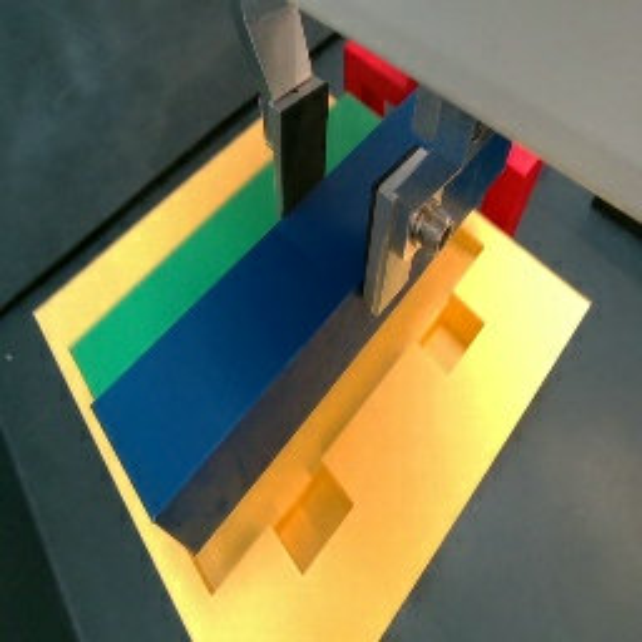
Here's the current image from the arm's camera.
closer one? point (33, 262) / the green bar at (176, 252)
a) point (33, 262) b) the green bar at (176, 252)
b
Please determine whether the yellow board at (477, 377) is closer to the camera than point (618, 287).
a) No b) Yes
b
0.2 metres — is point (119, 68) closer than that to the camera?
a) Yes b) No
b
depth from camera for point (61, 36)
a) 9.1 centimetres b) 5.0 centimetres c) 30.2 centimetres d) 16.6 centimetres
c
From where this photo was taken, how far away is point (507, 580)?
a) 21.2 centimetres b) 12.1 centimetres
a
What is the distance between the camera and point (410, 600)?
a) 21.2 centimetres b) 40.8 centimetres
a
